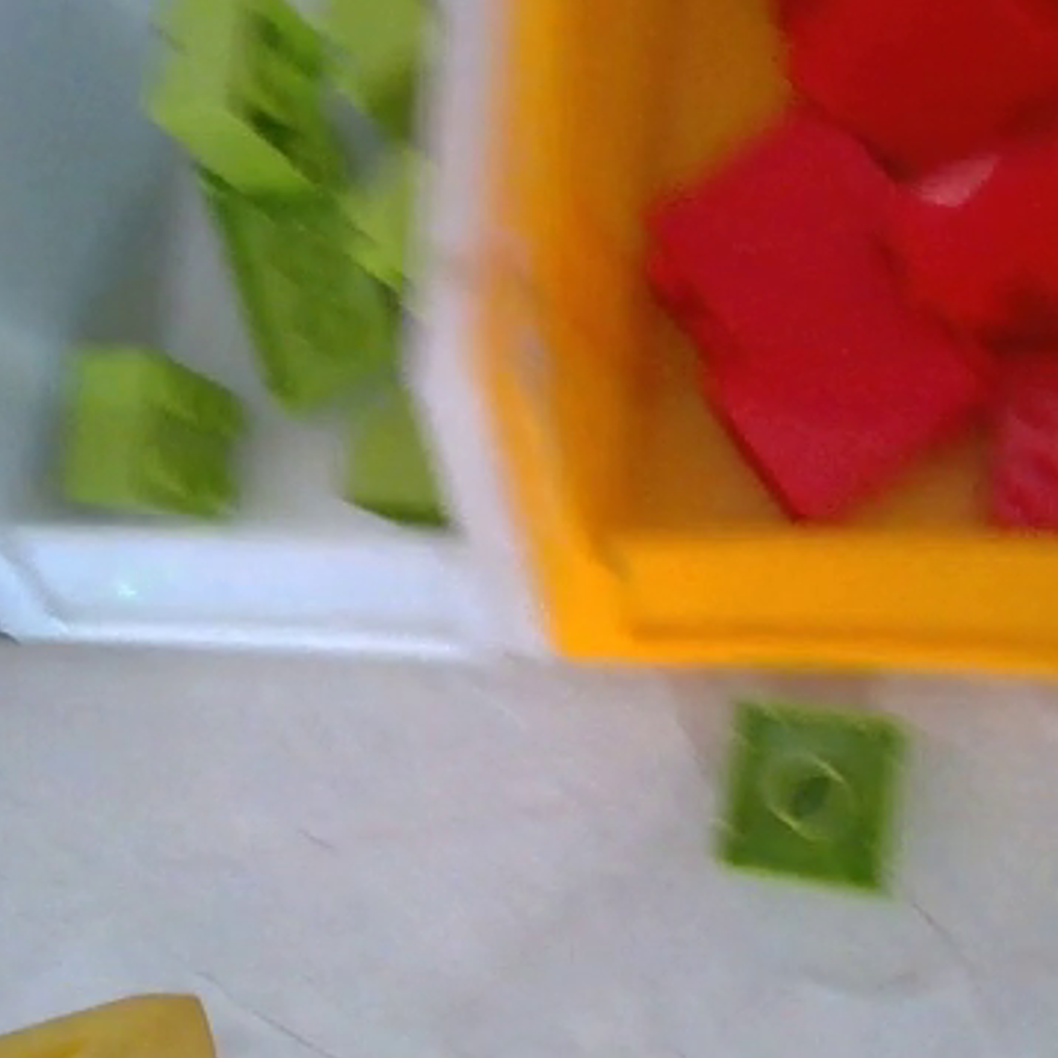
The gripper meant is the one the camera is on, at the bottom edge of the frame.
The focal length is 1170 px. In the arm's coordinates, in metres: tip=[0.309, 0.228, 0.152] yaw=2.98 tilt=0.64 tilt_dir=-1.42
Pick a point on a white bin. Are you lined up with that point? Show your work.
White bin: pixel (226, 589)
Going straight down, the gripper lands at: (798, 890)
Error right in the picture ~ -0.104 m
Error up in the picture ~ 0.058 m
Picture right, in the arm's axes = (cos(yaw), sin(yaw)) = (cos(2.98), sin(2.98)) = (-0.987, 0.161)
Picture up, in the arm's axes = (-sin(yaw), cos(yaw)) = (-0.161, -0.987)
Move = error right * picture right + error up * picture up = -0.104 * (-0.987, 0.161) + 0.058 * (-0.161, -0.987) = (0.093, -0.074) m
New position = tip + move = (0.309, 0.228) + (0.093, -0.074) = (0.402, 0.154) m
Length of the move = sqrt(0.093**2 + (-0.074)**2) = 0.119 m
Lined up (within 0.02 m)? 0.119 >= 0.02, so no
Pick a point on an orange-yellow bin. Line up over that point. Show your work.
Orange-yellow bin: pixel (879, 595)
Going straight down, the gripper lands at: (798, 890)
Error right in the picture ~ 0.018 m
Error up in the picture ~ 0.051 m
Picture right, in the arm's axes = (cos(yaw), sin(yaw)) = (cos(2.98), sin(2.98)) = (-0.987, 0.161)
Picture up, in the arm's axes = (-sin(yaw), cos(yaw)) = (-0.161, -0.987)
Move = error right * picture right + error up * picture up = 0.018 * (-0.987, 0.161) + 0.051 * (-0.161, -0.987) = (-0.026, -0.047) m
New position = tip + move = (0.309, 0.228) + (-0.026, -0.047) = (0.283, 0.181) m
Length of the move = sqrt((-0.026)**2 + (-0.047)**2) = 0.054 m
Lined up to begin with (within 0.02 m)? 0.054 >= 0.02, so no
